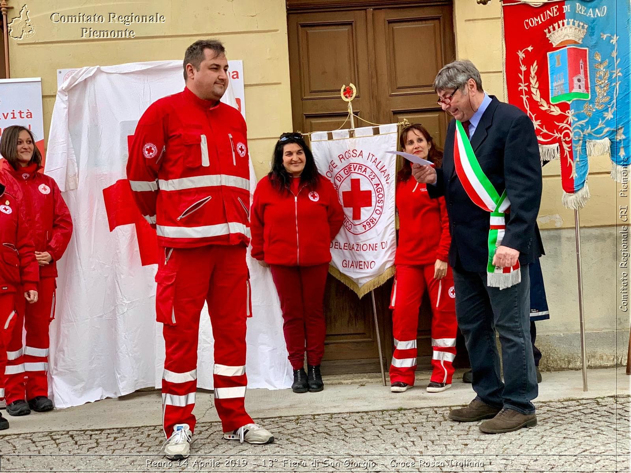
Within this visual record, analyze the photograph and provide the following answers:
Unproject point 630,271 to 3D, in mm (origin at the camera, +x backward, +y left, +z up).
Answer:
(-5129, -2369, -262)

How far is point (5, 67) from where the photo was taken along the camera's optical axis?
5508mm

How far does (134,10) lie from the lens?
5430mm

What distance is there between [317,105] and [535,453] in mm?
3423

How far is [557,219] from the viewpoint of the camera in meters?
5.32

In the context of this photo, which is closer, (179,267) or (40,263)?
(179,267)

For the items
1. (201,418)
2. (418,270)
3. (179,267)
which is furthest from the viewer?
(418,270)

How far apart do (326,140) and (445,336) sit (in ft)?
5.71

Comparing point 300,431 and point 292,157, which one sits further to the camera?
point 292,157

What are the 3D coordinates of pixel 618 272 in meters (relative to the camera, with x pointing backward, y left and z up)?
(-5.33, -2.36, -0.28)

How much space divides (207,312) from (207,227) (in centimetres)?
175

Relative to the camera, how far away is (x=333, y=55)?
5.57m

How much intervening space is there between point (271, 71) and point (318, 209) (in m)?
1.21

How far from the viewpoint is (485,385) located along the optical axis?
3695mm

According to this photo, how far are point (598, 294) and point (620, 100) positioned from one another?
1677 mm

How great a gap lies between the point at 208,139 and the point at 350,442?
5.58ft

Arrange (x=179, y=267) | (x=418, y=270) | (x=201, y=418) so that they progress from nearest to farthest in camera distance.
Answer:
(x=179, y=267) → (x=201, y=418) → (x=418, y=270)

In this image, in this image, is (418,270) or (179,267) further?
(418,270)

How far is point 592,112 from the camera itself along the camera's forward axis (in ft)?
14.5

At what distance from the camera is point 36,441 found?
3.90 meters

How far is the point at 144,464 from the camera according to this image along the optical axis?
3.20 metres

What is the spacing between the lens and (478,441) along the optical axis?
3.28 metres

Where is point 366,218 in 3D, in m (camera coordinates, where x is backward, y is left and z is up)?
(-5.25, -0.39, 0.14)
